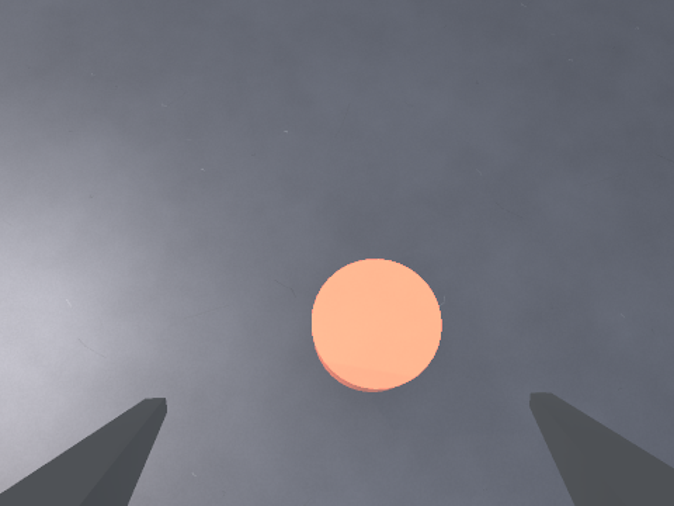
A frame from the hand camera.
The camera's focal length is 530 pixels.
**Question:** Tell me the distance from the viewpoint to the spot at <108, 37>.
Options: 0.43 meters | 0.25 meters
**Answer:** 0.25 meters

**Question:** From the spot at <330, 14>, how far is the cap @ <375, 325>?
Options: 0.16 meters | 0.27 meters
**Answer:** 0.16 meters

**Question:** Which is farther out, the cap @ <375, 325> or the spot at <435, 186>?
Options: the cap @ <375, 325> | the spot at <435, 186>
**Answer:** the spot at <435, 186>

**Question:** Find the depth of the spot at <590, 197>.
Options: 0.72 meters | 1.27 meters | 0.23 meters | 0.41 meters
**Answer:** 0.23 meters

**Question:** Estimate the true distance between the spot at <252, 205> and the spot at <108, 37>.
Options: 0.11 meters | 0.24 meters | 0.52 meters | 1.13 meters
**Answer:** 0.11 meters

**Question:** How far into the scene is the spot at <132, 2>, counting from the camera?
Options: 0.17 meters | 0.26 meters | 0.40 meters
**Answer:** 0.26 meters

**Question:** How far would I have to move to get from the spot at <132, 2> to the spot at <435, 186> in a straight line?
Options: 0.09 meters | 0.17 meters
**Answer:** 0.17 meters

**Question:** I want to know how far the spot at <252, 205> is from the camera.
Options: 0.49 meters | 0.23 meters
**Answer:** 0.23 meters

